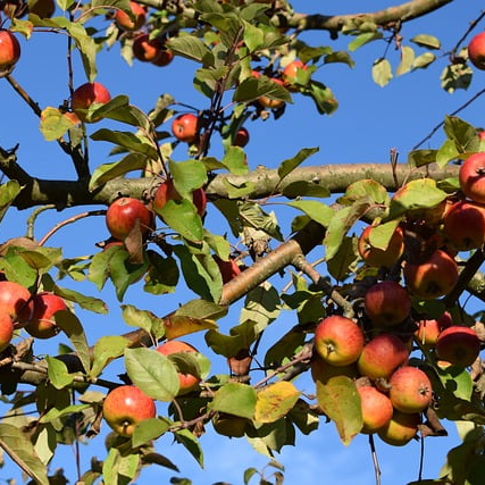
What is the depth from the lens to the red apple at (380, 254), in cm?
202.5
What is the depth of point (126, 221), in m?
2.164
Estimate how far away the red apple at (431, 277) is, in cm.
202.9
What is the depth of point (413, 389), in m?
1.878
